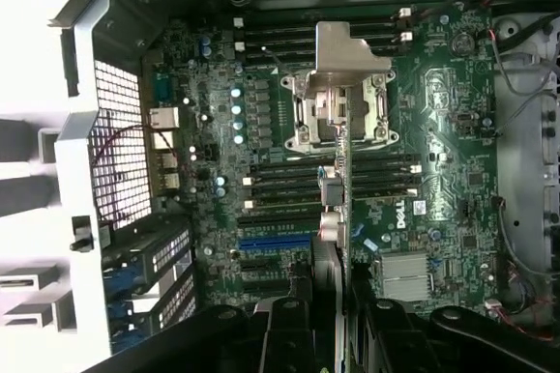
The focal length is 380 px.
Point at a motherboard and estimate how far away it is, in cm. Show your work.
Position in the image: (254, 147)
Endpoints: (157, 170), (495, 156)
Apparent span = sqrt((495 - 157)^2 + (170 - 156)^2) = 338 px
Physical span: about 30.4 cm
Distance = focal length * physical span / apparent span = 380 * 30.4 / 338 = 34.2 cm
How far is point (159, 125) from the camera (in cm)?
31.2
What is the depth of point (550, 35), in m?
0.357
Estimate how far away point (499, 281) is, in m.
0.357
